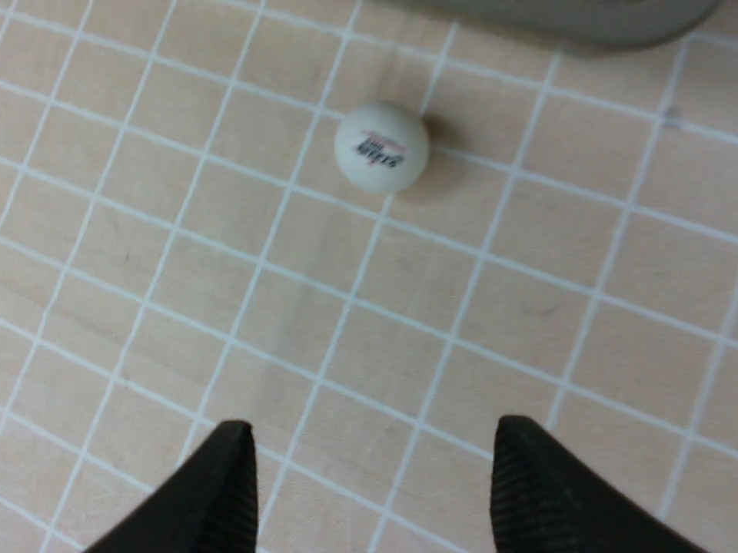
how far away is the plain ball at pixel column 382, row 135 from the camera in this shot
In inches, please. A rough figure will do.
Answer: 11
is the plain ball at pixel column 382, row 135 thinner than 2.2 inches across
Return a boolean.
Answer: True
